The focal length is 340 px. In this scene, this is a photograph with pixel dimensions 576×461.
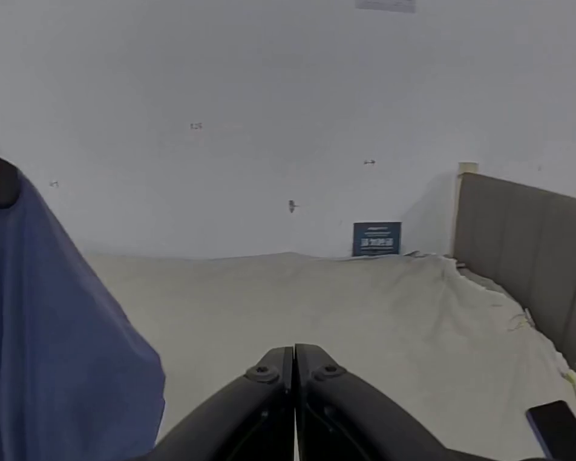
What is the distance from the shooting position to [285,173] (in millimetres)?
1184

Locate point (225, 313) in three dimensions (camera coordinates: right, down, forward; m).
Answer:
(-0.148, 0.200, 0.801)

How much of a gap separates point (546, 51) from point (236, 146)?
1.32 m

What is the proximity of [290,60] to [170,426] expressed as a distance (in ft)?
3.60

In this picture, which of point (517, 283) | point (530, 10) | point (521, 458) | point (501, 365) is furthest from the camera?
point (530, 10)

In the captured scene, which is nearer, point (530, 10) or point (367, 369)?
point (367, 369)

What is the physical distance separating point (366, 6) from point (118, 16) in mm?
935

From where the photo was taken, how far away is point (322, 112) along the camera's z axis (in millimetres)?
1127

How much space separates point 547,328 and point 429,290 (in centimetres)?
33.9

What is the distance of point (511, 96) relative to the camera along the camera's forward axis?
3.530 feet

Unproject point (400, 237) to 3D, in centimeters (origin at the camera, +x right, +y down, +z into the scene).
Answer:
(41.6, 3.0, 123.2)

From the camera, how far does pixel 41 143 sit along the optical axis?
117.0cm

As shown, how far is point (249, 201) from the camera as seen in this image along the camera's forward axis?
1.21 meters

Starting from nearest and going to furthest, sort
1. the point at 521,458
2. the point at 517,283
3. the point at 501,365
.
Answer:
the point at 521,458
the point at 501,365
the point at 517,283

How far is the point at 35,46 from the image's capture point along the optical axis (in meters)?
1.06

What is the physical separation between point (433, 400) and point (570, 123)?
1.35 metres

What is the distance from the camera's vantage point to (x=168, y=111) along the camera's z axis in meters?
1.13

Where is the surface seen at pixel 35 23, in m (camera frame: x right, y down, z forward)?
(-1.108, -0.856, 1.032)

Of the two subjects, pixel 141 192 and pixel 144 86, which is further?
pixel 141 192

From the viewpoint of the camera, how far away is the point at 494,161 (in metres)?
1.15

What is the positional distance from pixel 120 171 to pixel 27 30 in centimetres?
82.2

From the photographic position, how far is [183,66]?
109.1cm

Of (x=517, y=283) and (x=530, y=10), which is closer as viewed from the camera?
(x=517, y=283)
